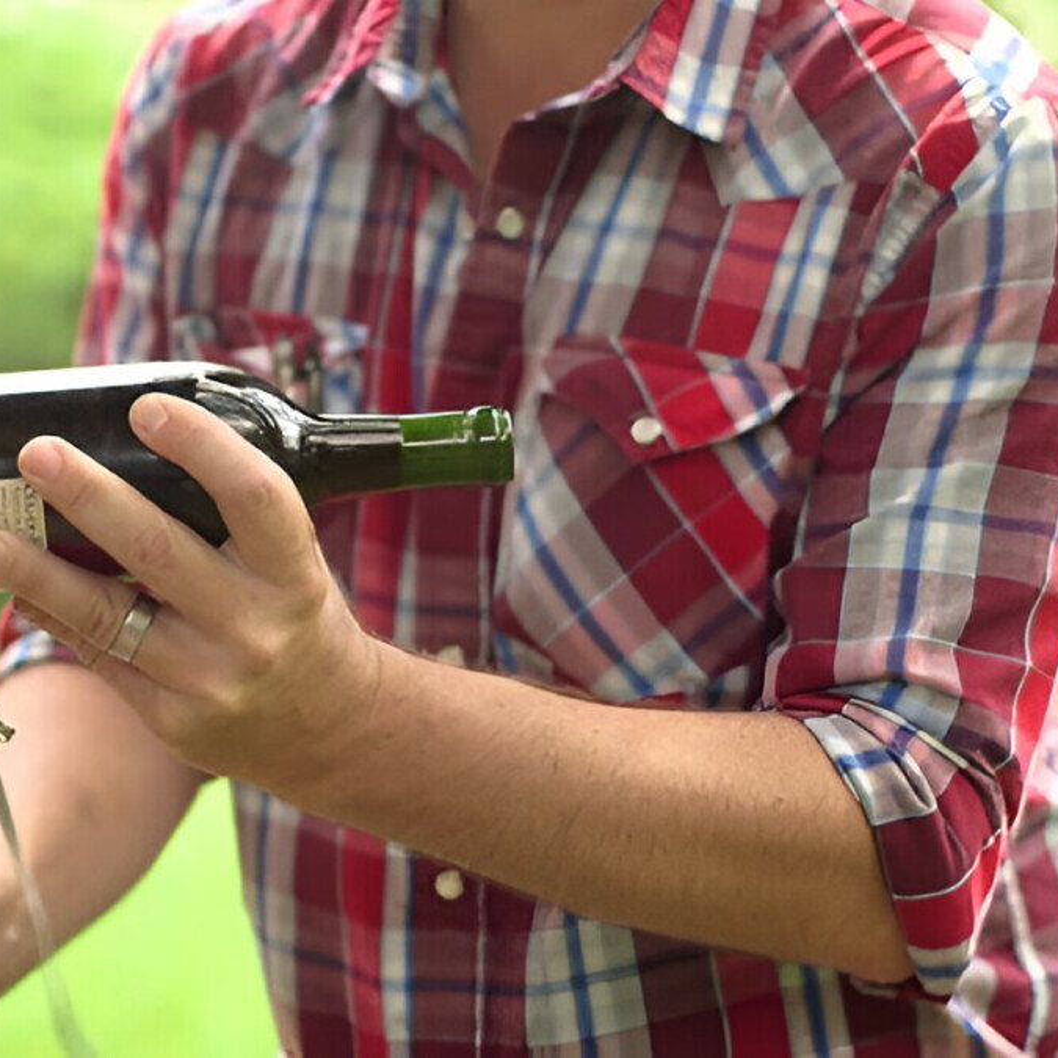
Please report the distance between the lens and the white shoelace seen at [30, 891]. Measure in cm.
97.9 centimeters
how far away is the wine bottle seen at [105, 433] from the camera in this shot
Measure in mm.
924 millimeters
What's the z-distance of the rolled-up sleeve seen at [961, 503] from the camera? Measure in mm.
1093 millimeters
